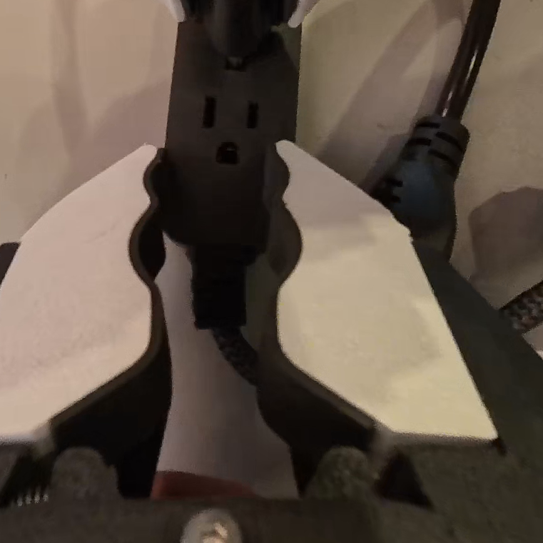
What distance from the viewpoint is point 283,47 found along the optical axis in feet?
0.469

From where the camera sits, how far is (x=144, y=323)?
7.7 centimetres

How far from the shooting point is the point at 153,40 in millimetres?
164

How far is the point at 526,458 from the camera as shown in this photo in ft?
0.222

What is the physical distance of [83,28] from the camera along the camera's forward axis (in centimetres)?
16.2

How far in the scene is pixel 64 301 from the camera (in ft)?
0.257

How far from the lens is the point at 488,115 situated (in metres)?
0.176

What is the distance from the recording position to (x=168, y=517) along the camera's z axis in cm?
5.4

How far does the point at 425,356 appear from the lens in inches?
3.04
